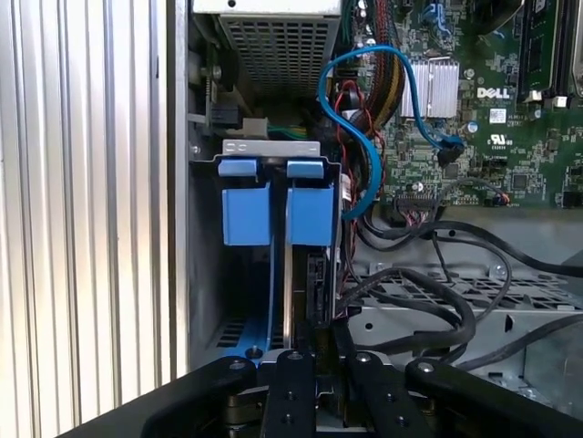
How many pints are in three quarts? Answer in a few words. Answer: Six pints
If I drew a straight line from the spot seen at (x=310, y=273) to the spot at pixel (x=27, y=379), how long would it be? Use inches. Answer: 12.6
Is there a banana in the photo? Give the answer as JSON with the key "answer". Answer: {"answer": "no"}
Does the spot at pixel (x=27, y=379) or the spot at pixel (x=313, y=194) sit farther from the camera? Answer: spot at pixel (x=27, y=379)
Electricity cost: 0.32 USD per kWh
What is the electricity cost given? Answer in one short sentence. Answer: The electricity cost is 0.32 USD per kWh.
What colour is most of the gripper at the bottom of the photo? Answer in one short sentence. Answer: Most of the gripper is black.
Give me the range from the camera to the spot at pixel (x=553, y=201). Use inches. Answer: 11.9
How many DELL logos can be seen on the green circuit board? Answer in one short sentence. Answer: There is one DELL logo on the board.
What is the distance between the camera and the spot seen at (x=310, y=273)? Use inches. Answer: 6.8
